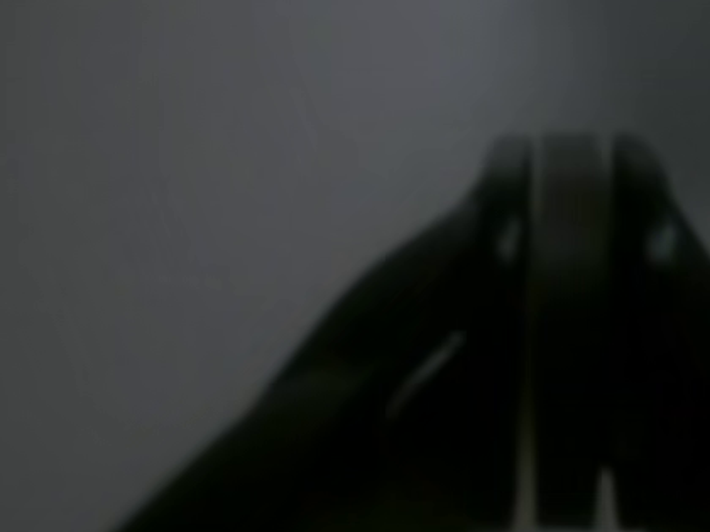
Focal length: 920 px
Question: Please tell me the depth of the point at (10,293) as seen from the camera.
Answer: ~5.4 in

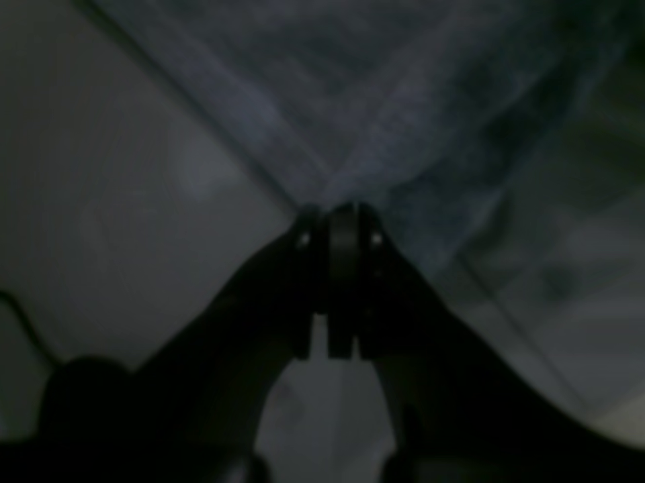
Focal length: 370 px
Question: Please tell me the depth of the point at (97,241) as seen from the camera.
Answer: ~8.1 in

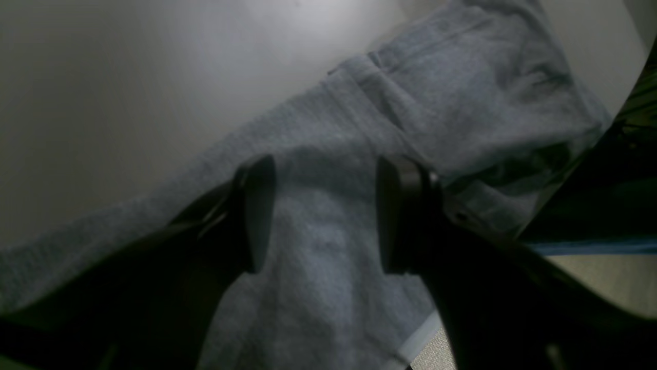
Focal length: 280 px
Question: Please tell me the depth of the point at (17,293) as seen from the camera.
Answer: ~5.2 in

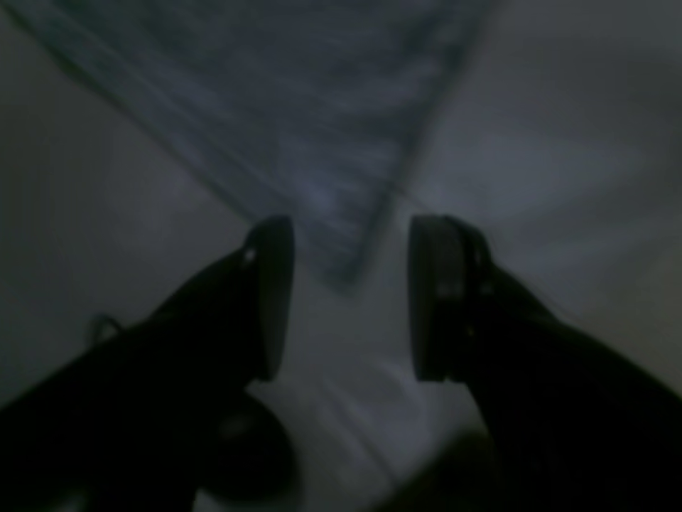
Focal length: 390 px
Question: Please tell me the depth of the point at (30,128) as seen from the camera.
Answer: ~10.9 in

